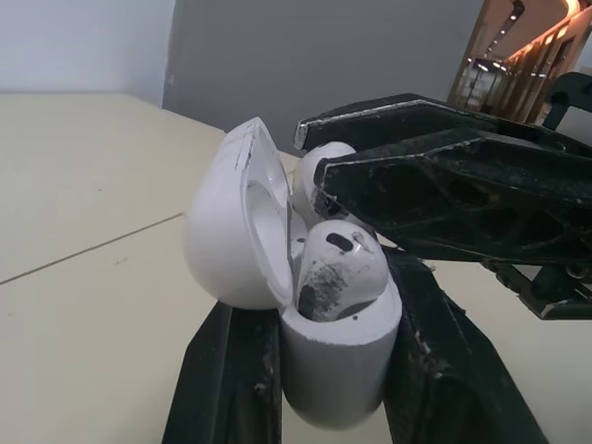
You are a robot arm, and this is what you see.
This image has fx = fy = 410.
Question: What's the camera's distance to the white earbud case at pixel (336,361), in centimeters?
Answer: about 6.0 cm

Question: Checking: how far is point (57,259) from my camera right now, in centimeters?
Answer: about 25.5 cm

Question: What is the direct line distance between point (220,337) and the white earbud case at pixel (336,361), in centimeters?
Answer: about 1.8 cm

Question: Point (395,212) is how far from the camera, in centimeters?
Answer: about 7.7 cm

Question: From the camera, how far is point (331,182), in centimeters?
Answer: about 7.6 cm

